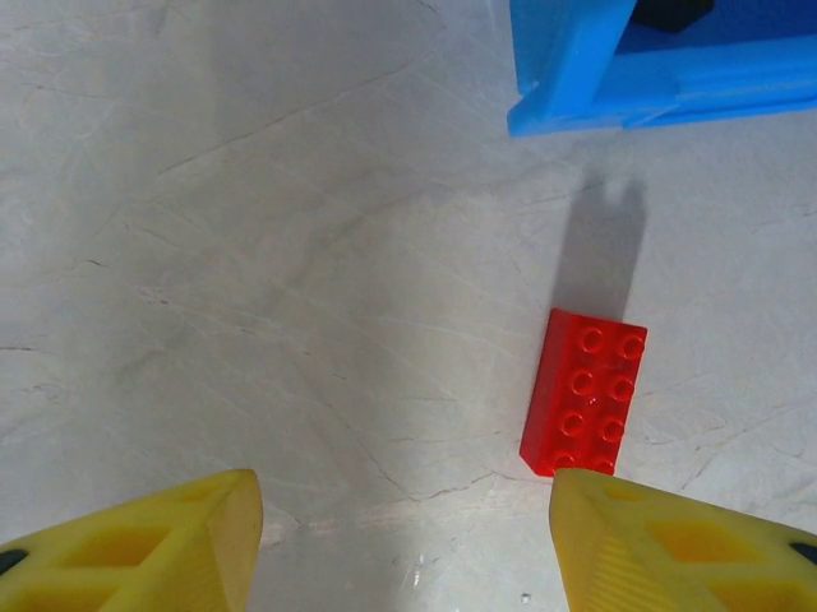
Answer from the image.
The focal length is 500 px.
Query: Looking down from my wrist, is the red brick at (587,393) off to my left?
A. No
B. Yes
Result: A. No
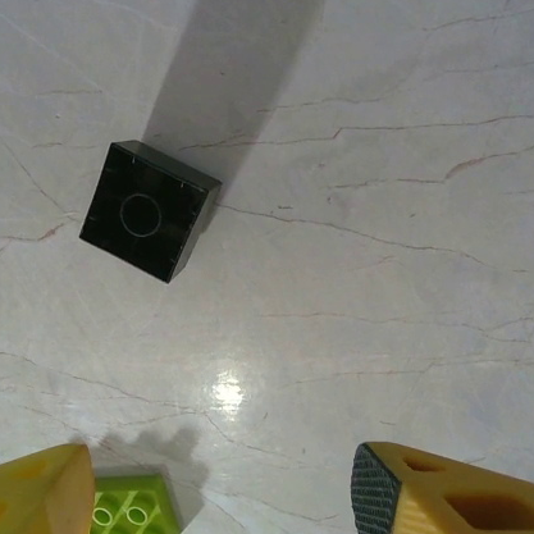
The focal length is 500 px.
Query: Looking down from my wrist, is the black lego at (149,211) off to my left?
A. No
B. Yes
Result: B. Yes
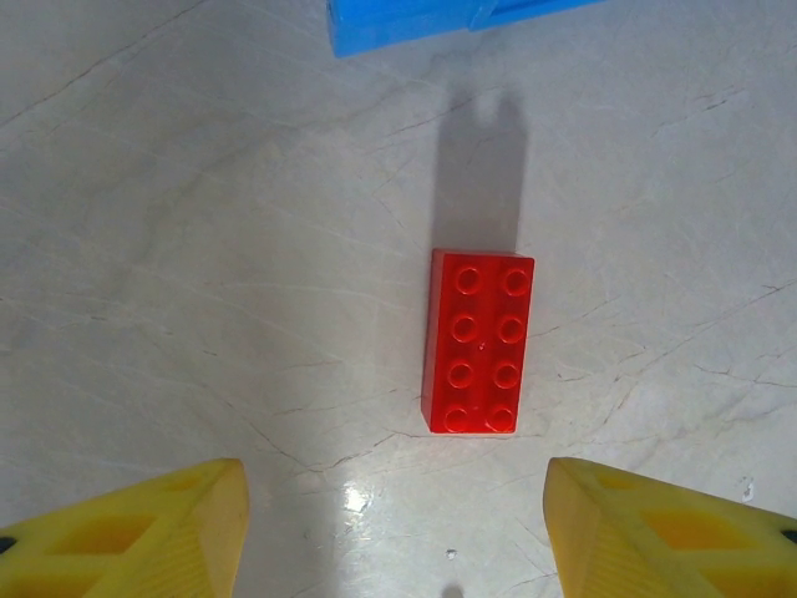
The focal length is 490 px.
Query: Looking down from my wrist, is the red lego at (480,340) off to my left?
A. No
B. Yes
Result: A. No
